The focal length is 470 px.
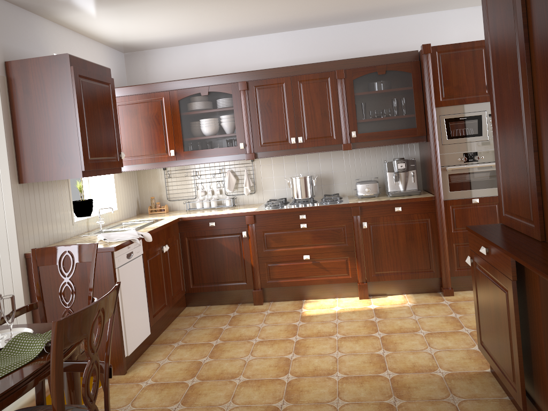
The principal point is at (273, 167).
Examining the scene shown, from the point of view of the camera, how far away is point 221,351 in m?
3.18

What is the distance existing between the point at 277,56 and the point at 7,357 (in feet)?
12.0

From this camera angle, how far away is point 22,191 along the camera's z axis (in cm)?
305

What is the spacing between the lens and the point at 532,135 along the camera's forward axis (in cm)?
200

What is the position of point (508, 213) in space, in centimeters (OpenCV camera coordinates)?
(119, 23, 240)

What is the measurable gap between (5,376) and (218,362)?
1882 mm

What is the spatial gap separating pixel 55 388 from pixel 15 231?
82.1 inches

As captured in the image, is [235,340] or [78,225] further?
[78,225]

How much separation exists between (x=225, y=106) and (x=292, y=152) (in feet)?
2.37

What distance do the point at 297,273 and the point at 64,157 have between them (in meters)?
2.11

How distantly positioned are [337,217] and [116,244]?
6.01 ft

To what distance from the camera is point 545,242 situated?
201cm

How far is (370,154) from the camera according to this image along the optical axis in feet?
14.8

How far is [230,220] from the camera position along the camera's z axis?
4.11m

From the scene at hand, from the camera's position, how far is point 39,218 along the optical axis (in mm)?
3195

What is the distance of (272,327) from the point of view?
3.51 m

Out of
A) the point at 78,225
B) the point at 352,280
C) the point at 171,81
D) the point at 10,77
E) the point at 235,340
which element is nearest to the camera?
the point at 10,77

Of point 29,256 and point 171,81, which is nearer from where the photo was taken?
point 29,256

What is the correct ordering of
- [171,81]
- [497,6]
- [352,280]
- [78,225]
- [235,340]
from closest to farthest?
[497,6] → [235,340] → [78,225] → [352,280] → [171,81]

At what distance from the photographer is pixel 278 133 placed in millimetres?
4145

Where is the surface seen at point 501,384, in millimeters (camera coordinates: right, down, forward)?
(1147, 1095, 2389)

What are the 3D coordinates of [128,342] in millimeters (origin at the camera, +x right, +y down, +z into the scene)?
(-929, 1116, 3024)

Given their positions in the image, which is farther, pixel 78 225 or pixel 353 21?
pixel 353 21
